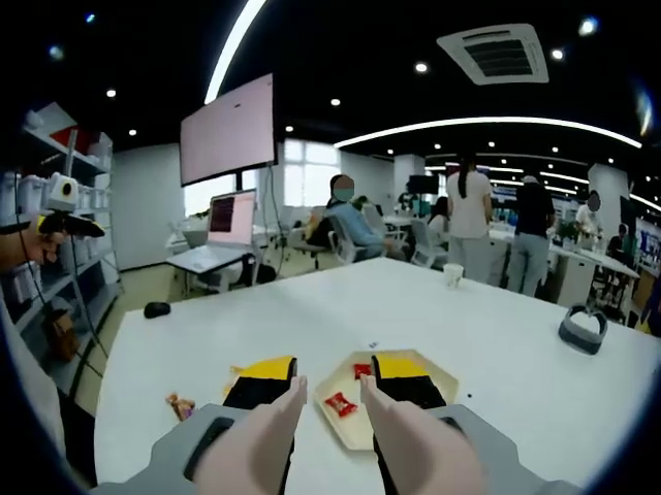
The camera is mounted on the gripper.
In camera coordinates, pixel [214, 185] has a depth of 391 centimeters.
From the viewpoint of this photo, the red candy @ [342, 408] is 25 centimeters away.
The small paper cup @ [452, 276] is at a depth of 68 centimeters.
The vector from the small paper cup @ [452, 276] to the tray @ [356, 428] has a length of 62 centimeters.
